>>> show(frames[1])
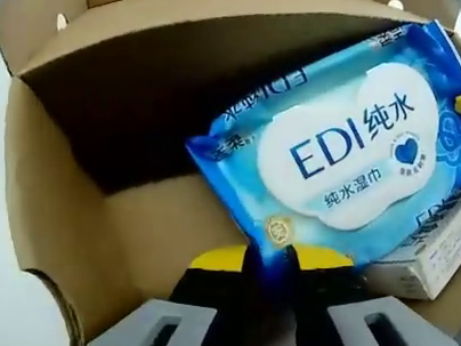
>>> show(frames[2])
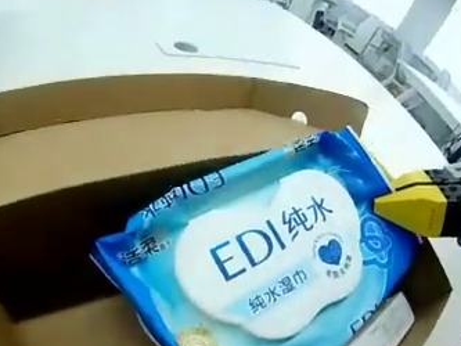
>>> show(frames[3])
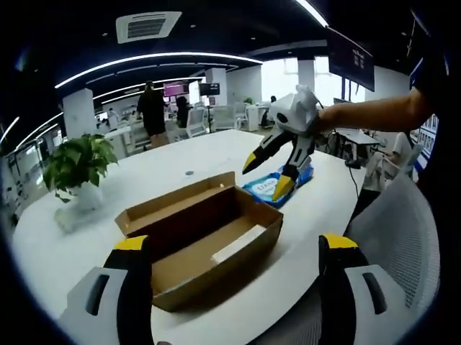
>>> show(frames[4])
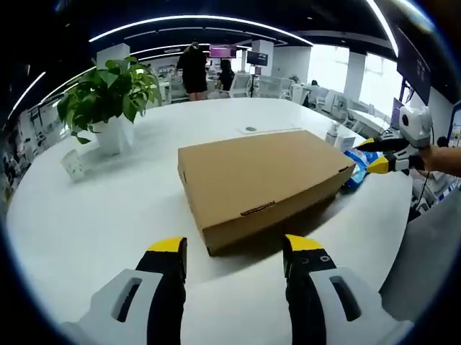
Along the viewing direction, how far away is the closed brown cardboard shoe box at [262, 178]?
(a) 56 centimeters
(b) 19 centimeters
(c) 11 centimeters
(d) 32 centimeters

b

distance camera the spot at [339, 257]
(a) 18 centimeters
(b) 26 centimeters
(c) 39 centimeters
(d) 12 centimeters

a

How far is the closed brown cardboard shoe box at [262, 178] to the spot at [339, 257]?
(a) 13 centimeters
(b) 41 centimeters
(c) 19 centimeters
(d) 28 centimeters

c

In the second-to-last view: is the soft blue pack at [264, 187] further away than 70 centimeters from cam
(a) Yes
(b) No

b

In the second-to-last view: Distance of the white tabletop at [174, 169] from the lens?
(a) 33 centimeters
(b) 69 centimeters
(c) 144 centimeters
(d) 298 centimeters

b

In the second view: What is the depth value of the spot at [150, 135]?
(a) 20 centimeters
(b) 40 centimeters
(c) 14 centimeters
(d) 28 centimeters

a

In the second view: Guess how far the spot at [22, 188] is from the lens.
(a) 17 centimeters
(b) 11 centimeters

b

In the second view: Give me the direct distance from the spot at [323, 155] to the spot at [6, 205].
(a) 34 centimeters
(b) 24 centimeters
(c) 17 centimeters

c

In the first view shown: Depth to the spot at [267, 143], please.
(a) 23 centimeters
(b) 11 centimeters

b

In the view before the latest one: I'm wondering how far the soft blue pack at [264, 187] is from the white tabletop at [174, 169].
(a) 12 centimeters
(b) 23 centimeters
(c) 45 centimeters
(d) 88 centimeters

c

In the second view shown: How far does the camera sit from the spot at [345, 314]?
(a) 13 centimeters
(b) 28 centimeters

a

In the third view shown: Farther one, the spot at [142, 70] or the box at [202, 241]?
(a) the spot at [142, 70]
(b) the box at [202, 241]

a

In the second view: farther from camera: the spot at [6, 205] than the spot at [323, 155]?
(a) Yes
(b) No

b

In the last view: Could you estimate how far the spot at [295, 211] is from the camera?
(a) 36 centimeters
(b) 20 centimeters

b

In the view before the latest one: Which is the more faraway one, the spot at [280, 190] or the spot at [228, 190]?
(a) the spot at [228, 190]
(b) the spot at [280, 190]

a

